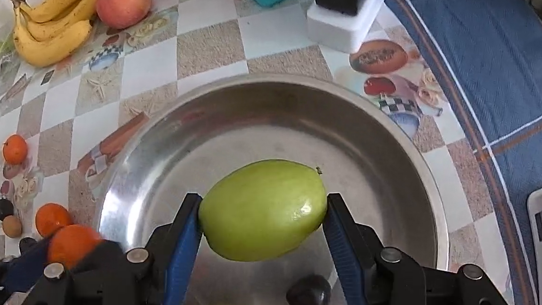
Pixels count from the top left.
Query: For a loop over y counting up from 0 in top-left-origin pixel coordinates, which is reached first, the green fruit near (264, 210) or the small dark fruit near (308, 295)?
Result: the green fruit
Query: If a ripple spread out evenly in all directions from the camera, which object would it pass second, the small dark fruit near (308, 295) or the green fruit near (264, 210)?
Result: the small dark fruit
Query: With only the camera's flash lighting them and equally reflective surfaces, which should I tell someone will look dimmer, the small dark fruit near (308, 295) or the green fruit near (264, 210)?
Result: the small dark fruit
